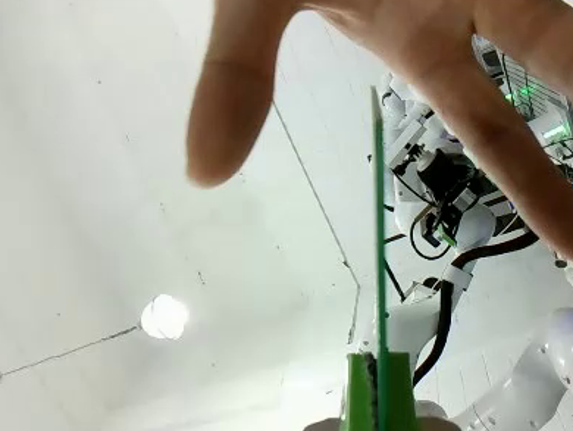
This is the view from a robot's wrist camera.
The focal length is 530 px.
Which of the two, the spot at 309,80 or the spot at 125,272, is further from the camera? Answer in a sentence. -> Depth comparison of the spot at 309,80 and the spot at 125,272: the farther is the spot at 125,272.
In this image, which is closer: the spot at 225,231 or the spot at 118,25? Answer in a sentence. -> Of the spot at 118,25 and the spot at 225,231, the one nearer the lens is the spot at 118,25.
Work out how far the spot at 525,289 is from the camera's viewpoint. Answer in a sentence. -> The z-distance from the camera to the spot at 525,289 is 4.51 m.
